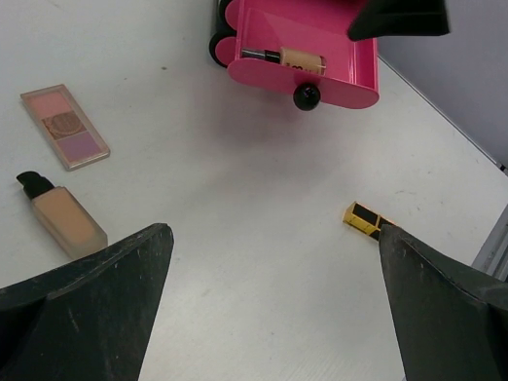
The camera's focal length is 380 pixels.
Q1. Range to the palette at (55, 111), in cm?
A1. The palette at (55, 111) has a depth from the camera of 41.5 centimetres.

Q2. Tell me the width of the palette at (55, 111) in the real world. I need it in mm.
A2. The real-world width of the palette at (55, 111) is close to 47 millimetres.

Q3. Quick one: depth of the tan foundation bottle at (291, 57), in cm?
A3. The tan foundation bottle at (291, 57) has a depth from the camera of 40.8 centimetres.

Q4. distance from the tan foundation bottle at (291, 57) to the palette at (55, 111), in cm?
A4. Taking depth into account, the tan foundation bottle at (291, 57) and the palette at (55, 111) are 26.4 centimetres apart.

